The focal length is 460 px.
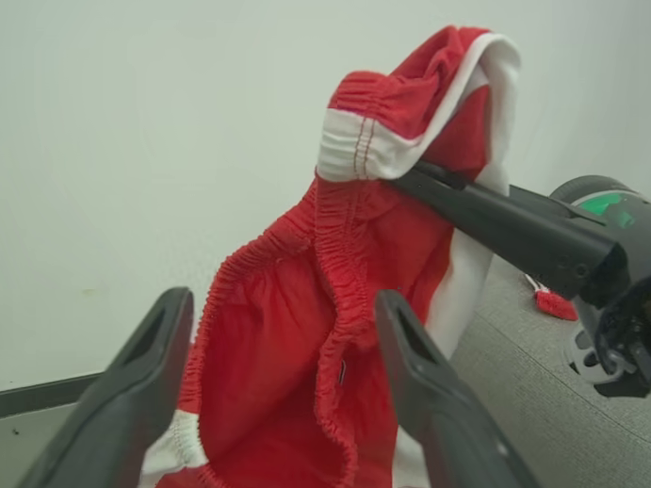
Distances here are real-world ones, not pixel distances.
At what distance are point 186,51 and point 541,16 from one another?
2.077ft

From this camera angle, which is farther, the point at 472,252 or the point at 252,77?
the point at 252,77

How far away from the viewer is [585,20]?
0.912 metres

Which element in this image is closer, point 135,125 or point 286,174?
point 135,125

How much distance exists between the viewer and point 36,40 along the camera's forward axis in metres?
0.472

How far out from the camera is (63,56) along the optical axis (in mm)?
492

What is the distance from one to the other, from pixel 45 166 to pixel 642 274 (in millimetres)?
587

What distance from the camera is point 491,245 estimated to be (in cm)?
17.5

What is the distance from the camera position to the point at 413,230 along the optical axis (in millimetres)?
186

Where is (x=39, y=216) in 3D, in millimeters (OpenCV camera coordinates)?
(-363, -37, 549)

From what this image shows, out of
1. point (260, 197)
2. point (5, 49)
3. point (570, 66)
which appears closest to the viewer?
point (5, 49)

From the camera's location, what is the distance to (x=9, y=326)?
23.07 inches

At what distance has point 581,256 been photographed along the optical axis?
16.8 centimetres

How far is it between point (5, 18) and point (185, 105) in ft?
0.696

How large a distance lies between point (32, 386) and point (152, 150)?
414 millimetres

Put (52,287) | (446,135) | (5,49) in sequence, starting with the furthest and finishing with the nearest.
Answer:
1. (52,287)
2. (5,49)
3. (446,135)

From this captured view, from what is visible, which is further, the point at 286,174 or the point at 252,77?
the point at 286,174

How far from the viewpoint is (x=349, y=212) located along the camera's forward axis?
0.578 feet

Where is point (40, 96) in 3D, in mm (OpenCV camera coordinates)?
(-320, -168, 496)

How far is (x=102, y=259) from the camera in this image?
62.1cm

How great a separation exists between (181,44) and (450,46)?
48.8cm

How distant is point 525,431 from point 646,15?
926 mm

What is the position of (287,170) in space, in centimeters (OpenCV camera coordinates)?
(-5.8, -11.4, 72.3)
